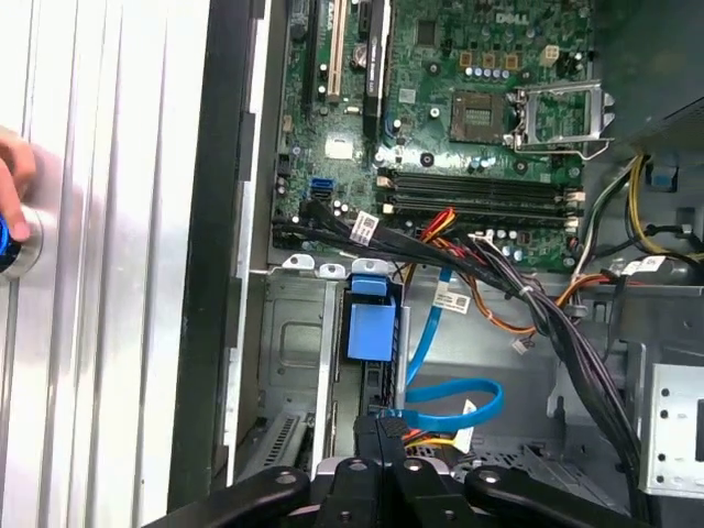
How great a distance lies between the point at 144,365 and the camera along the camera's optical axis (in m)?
0.37

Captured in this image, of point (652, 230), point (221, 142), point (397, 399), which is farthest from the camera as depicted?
point (652, 230)

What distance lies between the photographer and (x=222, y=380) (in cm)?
19.5

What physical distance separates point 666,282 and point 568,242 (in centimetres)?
9.6

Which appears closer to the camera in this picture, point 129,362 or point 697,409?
point 697,409

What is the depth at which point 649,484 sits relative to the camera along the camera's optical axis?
20.1cm

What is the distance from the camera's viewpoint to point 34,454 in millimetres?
370

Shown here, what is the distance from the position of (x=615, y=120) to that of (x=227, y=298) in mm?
305

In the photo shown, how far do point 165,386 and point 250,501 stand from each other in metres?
0.31

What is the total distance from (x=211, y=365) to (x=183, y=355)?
13mm

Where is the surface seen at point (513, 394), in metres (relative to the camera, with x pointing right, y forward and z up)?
(0.137, 0.362, -0.105)

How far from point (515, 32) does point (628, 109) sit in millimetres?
112

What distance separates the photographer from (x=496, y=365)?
0.36m

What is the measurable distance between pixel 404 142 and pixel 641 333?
214 mm

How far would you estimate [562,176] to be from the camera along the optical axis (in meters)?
0.35

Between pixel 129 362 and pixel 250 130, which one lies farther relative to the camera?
pixel 129 362

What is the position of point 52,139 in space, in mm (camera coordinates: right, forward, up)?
(-258, 376, 113)

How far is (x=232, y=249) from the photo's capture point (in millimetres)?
195

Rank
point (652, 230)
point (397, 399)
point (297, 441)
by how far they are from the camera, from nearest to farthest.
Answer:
point (397, 399), point (297, 441), point (652, 230)

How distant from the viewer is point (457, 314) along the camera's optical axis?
36.5 cm

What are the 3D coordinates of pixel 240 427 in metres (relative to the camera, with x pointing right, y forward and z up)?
(-0.070, 0.280, -0.102)

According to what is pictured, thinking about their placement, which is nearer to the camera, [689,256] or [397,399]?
[397,399]

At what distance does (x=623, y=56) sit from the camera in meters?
0.32
